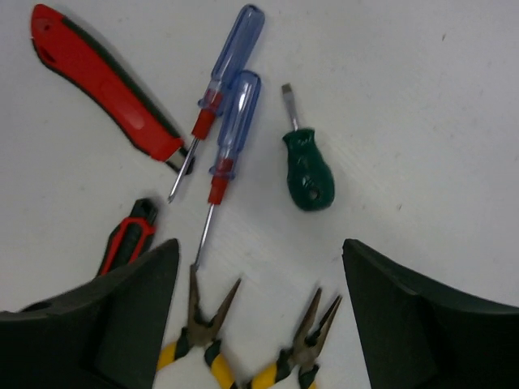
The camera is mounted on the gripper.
So that the arms' paths don't cross, which object should the left-hand arm in the image handle, the blue-handled screwdriver located at (246,88) or the red-black utility knife located at (66,49)?
Answer: the red-black utility knife
Looking from the bottom of the picture upward, is the green-handled screwdriver located at (309,178) seen later than the blue-handled screwdriver located at (246,88)?
Answer: no
If this photo were rotated a quarter turn clockwise, would the green-handled screwdriver located at (309,178) end up below or above the red-black utility knife located at (66,49)?
Answer: below
Discarding the one that sits higher in the picture, which of the green-handled screwdriver located at (309,178) or the red-black utility knife located at (66,49) is kept?
Answer: the green-handled screwdriver
